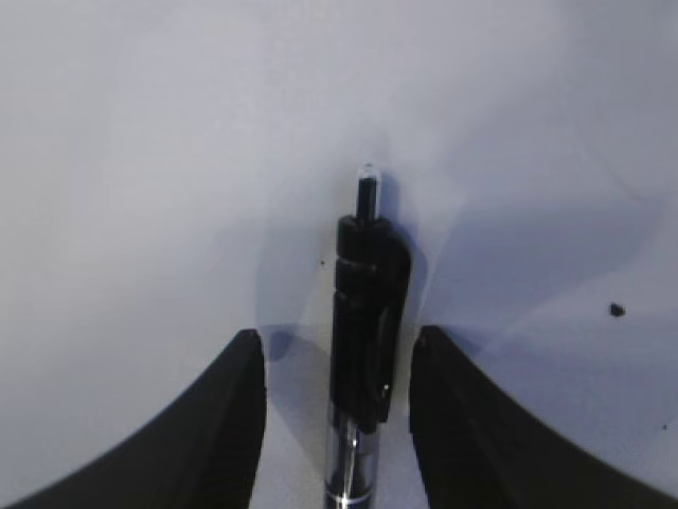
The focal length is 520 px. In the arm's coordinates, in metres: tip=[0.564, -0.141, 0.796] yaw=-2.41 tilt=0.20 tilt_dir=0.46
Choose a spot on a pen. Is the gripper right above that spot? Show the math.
Pen: pixel (360, 350)
Spot straight below the gripper: (335, 343)
Gap right in the picture ≈ 0.006 m
Gap up in the picture ≈ 0.002 m
Picture right, in the arm's axes = (cos(yaw), sin(yaw)) = (cos(-2.41), sin(-2.41)) = (-0.744, -0.668)
Picture up, in the arm's axes = (-sin(yaw), cos(yaw)) = (0.668, -0.744)
Move = gap right · picture right + gap up · picture up = 0.006 · (-0.744, -0.668) + 0.002 · (0.668, -0.744) = (-0.003, -0.005) m
Goal = tip + move = (0.564, -0.141) + (-0.003, -0.005) = (0.561, -0.146) m
Length of the move = √((-0.003)² + (-0.005)²) = 0.006 m
Lined up (within 0.02 m)? 0.006 < 0.02, so yes
